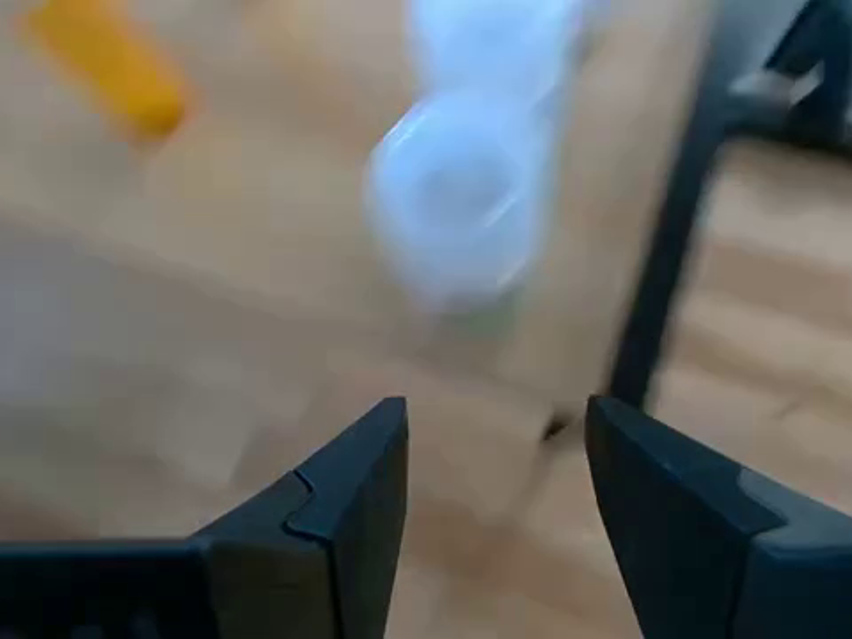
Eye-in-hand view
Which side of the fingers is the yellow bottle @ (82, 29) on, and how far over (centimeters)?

left by 10.3 centimeters

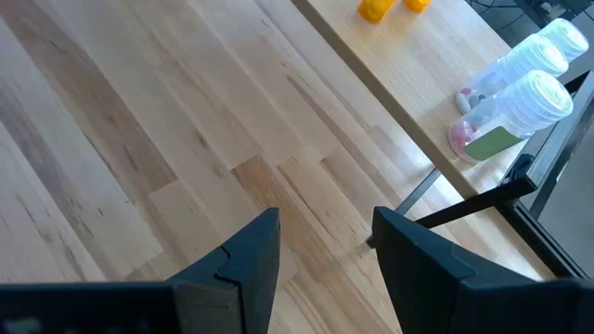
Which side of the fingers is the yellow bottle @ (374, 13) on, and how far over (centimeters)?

right by 4.5 centimeters

